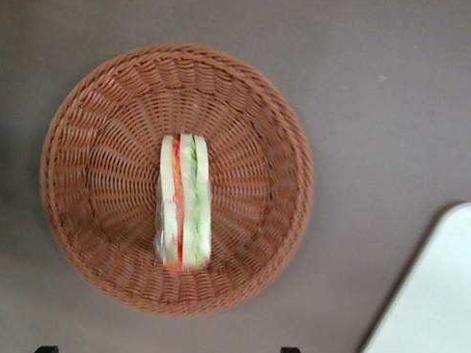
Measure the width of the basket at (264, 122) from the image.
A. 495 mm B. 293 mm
B.
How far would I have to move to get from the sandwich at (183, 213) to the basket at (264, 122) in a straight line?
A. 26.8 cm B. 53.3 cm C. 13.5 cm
C.
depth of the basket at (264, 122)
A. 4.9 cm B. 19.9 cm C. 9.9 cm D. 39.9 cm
D.
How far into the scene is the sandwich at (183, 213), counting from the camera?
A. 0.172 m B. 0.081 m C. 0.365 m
C.
